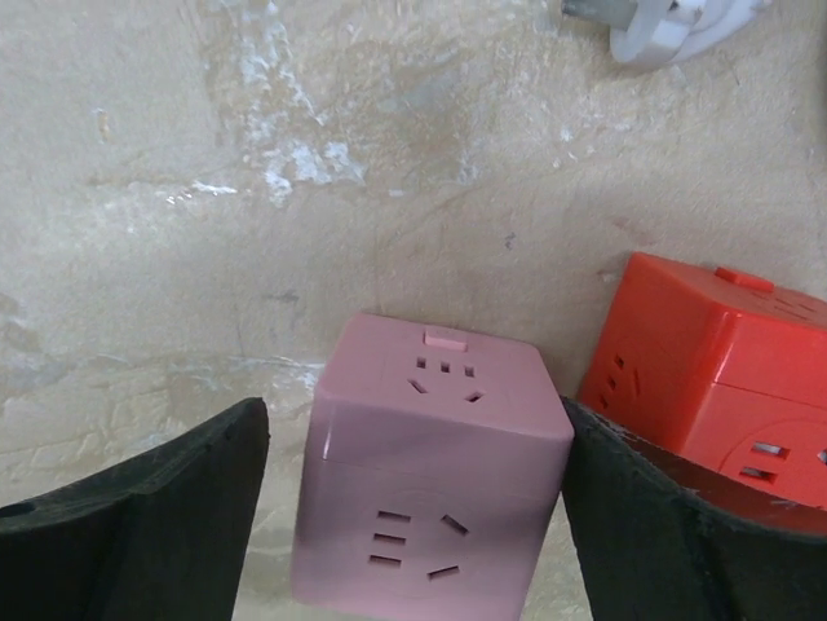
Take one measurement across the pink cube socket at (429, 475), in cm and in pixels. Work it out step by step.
Physical size ≈ 5.6 cm
Edge pixels: (305, 454), (556, 498)
Size in the image = √((556 - 305)² + (498 - 454)²) = 255 px
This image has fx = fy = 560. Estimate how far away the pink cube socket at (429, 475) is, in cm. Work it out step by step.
Depth = focal length · physical size / size in the image = 560 · 5.6 / 255 = 12.3 cm
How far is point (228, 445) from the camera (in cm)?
11.4
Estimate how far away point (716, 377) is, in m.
0.117
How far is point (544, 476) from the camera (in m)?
0.121
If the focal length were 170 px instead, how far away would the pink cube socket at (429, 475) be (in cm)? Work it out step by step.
Depth = focal length · physical size / size in the image = 170 · 5.6 / 255 = 3.7 cm
